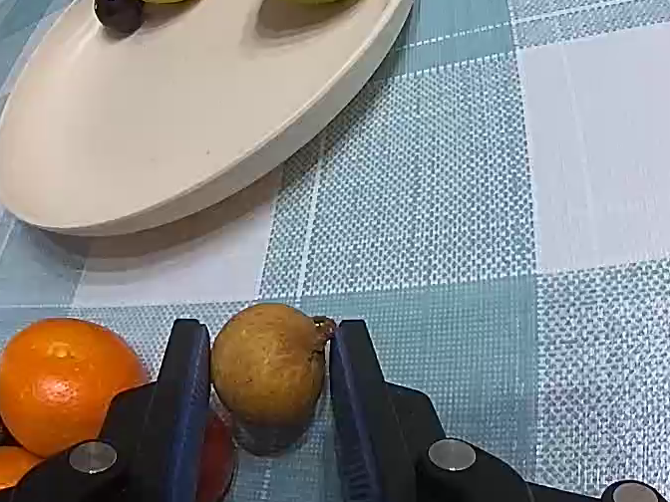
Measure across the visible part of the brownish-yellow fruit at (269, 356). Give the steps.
Actual size ~ 2.5 cm
Edges: (257, 423), (279, 304)
Size in the image = sqrt((279 - 257)**2 + (423 - 304)**2) = 121 px
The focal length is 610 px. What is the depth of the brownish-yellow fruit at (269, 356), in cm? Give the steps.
Depth = focal length * actual size / size in the image = 610 * 2.5 / 121 = 12.6 cm
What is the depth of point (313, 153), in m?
0.186
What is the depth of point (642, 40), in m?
0.144
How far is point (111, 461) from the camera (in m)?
0.076
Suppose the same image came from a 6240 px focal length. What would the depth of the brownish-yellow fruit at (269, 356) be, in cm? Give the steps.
Depth = focal length * actual size / size in the image = 6240 * 2.5 / 121 = 128.9 cm
